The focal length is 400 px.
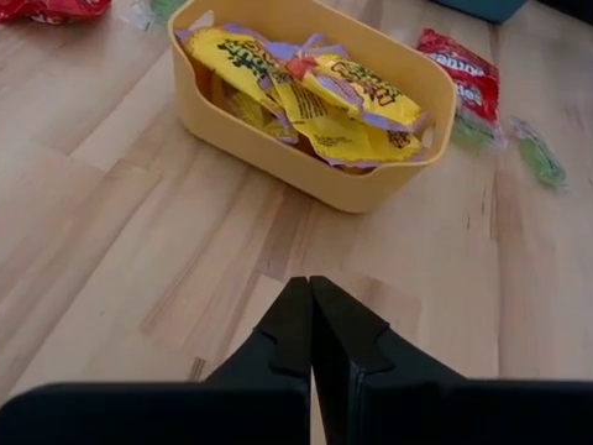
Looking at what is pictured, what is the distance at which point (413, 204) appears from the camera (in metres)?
0.26

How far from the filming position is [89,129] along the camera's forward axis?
8.55 inches

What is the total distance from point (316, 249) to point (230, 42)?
0.12m

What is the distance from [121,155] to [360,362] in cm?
19.5

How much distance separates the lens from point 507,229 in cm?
27.8

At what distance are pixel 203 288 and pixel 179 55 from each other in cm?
11.9

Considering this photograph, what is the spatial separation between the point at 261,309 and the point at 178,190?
0.08 m

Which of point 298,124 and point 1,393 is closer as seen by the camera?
point 1,393

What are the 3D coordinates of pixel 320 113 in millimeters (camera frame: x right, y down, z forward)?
(12, -57, 210)

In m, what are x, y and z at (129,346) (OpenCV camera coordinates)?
(-0.071, 0.053, 0.163)

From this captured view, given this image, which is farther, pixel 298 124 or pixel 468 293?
pixel 468 293

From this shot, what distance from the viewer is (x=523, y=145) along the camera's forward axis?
0.34 meters

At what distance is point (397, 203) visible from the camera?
10.22 inches

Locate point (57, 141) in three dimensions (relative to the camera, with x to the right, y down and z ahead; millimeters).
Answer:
(-129, -44, 207)

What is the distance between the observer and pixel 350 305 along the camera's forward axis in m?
0.09

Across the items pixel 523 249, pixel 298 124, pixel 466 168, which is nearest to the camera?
pixel 298 124

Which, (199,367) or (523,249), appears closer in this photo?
(199,367)

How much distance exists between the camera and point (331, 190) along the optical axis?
0.736 ft

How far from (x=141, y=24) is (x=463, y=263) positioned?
10.69 inches

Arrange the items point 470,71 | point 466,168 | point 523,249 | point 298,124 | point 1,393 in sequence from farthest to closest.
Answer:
1. point 470,71
2. point 466,168
3. point 523,249
4. point 298,124
5. point 1,393

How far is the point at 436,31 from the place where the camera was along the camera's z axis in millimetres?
411

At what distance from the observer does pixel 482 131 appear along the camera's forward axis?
12.29 inches

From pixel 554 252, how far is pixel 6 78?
0.36 metres
